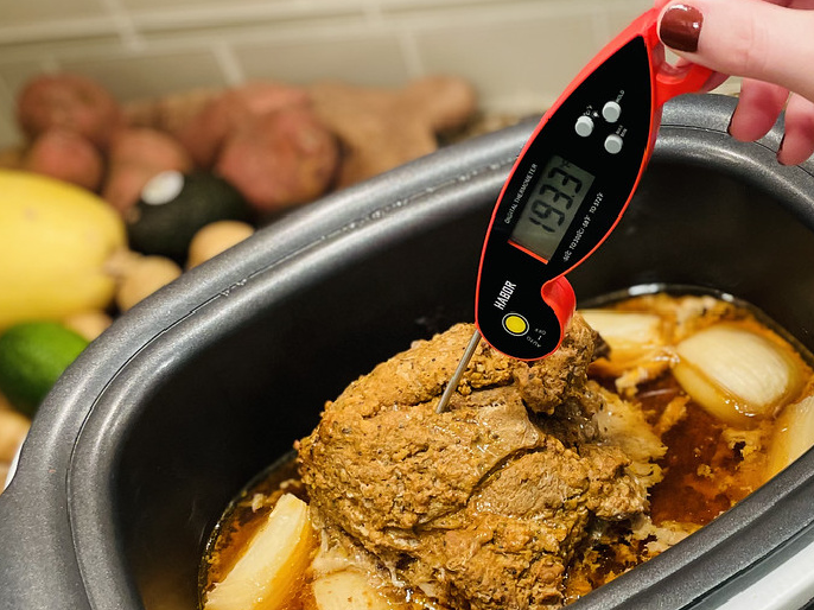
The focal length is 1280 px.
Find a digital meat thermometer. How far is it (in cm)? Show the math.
Location: (570, 194)
Edges: (442, 410), (655, 8)
Size in the image = sqrt((655 - 442)^2 + (410 - 8)^2) = 455 px
Real size ≈ 18.3 cm
Depth = focal length * real size / size in the image = 1280 * 18.3 / 455 = 51.5 cm
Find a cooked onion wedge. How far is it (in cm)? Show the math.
Location: (738, 373)
Edges: (678, 358), (801, 388)
Size in the image = sqrt((801 - 678)^2 + (388 - 358)^2) = 127 px
Real size ≈ 6.3 cm
Depth = focal length * real size / size in the image = 1280 * 6.3 / 127 = 63.5 cm
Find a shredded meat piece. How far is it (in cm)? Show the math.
Location: (478, 472)
Edges: (303, 478), (655, 466)
Size in the image = sqrt((655 - 303)^2 + (478 - 466)^2) = 352 px
Real size ≈ 15.7 cm
Depth = focal length * real size / size in the image = 1280 * 15.7 / 352 = 57.1 cm
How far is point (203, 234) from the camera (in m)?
0.869
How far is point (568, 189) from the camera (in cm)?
51.4
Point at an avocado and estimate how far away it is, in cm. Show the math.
Location: (179, 213)
Edges: (127, 235), (236, 189)
Size in the image = sqrt((236 - 127)^2 + (235 - 189)^2) = 118 px
Real size ≈ 8.3 cm
Depth = focal length * real size / size in the image = 1280 * 8.3 / 118 = 90.0 cm
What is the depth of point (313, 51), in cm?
102.2
